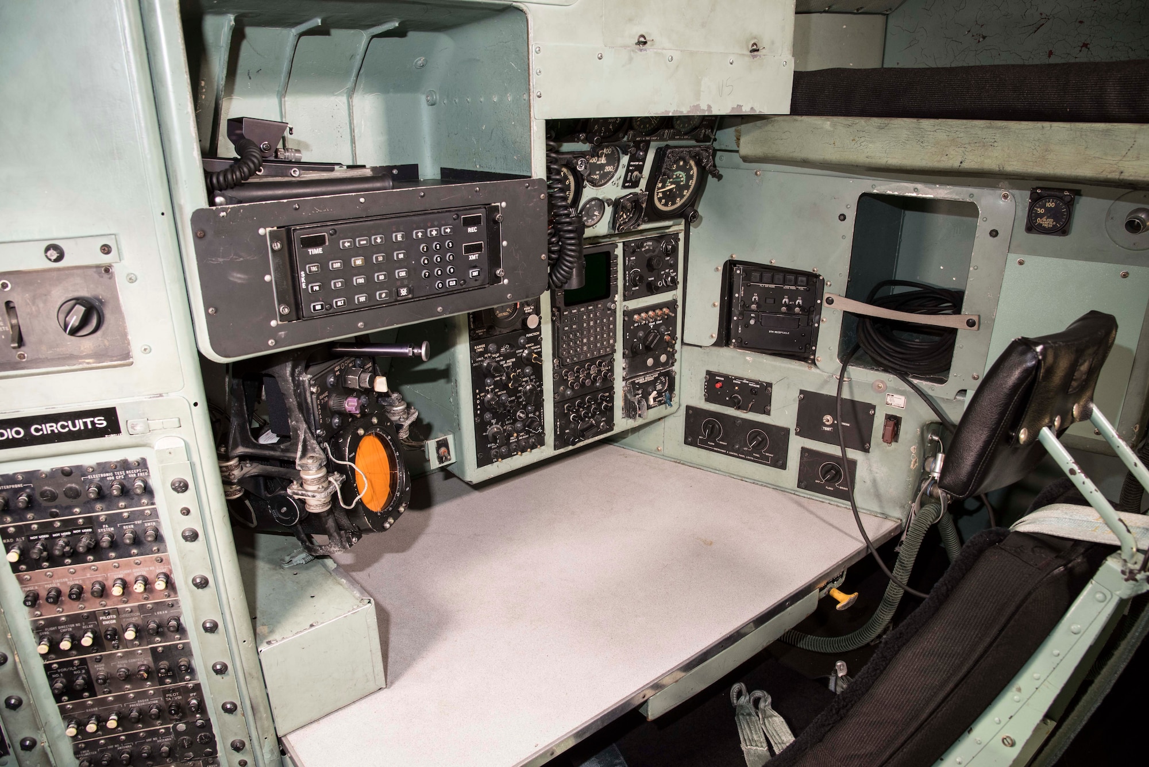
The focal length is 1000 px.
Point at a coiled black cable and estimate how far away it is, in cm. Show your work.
Pixel: (560, 225)
Edges: (552, 141), (565, 284)
Apparent size = sqrt((565 - 552)^2 + (284 - 141)^2) = 144 px
Actual size ≈ 20.8 cm
Depth = focal length * actual size / apparent size = 1000 * 20.8 / 144 = 144.4 cm
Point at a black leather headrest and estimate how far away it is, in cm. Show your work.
Pixel: (1025, 405)
Edges: (947, 490), (1107, 316)
Apparent size = sqrt((1107 - 947)^2 + (490 - 316)^2) = 236 px
Actual size ≈ 24.8 cm
Depth = focal length * actual size / apparent size = 1000 * 24.8 / 236 = 105.1 cm
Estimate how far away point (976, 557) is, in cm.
110.6
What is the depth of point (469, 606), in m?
1.432
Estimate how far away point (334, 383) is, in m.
1.203
